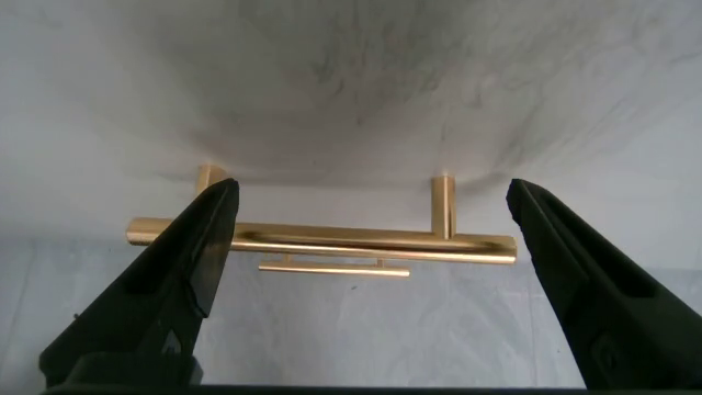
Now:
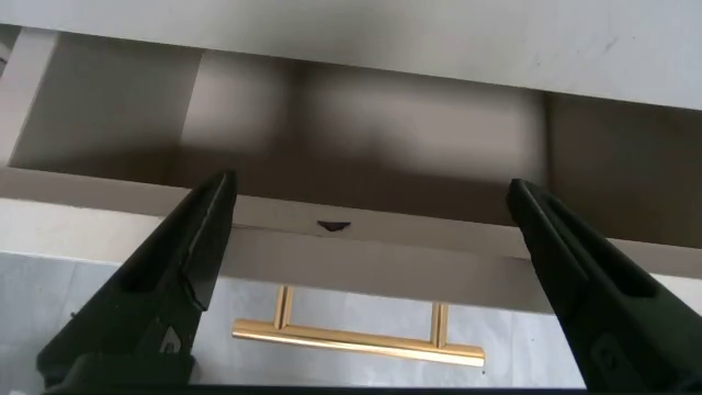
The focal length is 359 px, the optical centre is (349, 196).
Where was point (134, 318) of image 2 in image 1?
on the gripper
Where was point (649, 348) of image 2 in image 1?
on the gripper
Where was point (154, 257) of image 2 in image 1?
on the gripper
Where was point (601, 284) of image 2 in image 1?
on the gripper
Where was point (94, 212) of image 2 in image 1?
out of view
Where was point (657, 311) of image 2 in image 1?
on the gripper
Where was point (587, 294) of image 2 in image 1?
on the gripper
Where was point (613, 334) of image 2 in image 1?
on the gripper
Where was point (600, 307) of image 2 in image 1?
on the gripper
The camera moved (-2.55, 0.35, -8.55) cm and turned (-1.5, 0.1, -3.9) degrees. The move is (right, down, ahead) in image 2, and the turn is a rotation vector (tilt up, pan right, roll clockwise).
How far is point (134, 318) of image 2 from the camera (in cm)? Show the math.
Same point in image 1: it moves with the camera, so can't triangulate
Estimated depth ~ 7.2 cm
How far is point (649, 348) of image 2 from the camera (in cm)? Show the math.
Same point in image 1: it moves with the camera, so can't triangulate
Estimated depth ~ 6.8 cm
